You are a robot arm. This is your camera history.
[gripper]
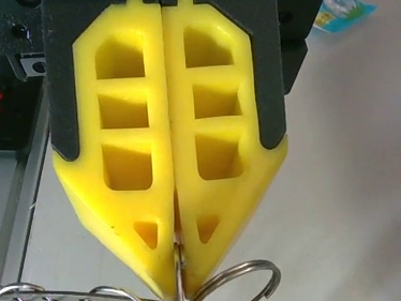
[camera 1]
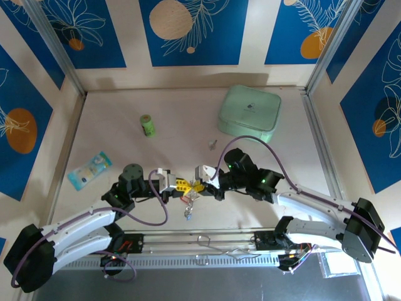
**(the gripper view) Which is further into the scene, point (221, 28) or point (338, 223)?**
point (338, 223)

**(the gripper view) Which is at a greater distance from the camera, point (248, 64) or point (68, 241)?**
point (68, 241)

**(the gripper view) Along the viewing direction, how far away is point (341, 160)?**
37.1 cm

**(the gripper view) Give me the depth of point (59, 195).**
31.6 cm

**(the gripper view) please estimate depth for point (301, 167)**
36.2 cm

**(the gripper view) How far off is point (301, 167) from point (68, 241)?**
19.8 cm

